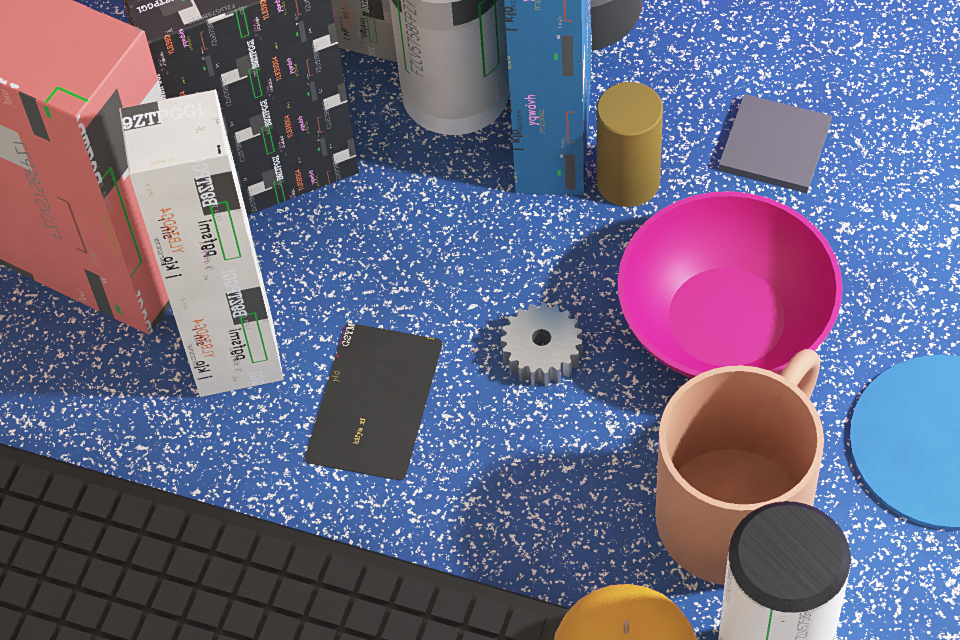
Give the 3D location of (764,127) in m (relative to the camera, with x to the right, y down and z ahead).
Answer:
(0.159, -0.107, 1.241)

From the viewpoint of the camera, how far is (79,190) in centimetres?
109.1

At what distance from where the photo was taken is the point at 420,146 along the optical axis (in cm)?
125.3

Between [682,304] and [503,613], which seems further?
[682,304]

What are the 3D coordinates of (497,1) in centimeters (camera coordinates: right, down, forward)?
(0.9, -16.9, 118.1)

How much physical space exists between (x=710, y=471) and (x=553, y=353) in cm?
10.3

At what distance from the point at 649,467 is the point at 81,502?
0.290m

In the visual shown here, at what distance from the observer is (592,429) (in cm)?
115.5

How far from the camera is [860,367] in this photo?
116.6cm

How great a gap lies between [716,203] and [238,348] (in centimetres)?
26.5

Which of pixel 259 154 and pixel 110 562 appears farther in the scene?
pixel 259 154

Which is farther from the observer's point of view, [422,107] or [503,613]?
[422,107]

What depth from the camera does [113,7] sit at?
1.315 m

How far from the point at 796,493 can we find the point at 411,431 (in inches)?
8.70

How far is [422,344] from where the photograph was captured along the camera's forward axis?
118.5cm

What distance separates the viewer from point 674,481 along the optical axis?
1046mm

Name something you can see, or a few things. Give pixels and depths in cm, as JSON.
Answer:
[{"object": "gear", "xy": [548, 355], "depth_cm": 116.2}, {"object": "mug", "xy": [734, 456], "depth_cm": 113.8}]

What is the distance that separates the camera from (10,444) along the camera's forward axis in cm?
116.6
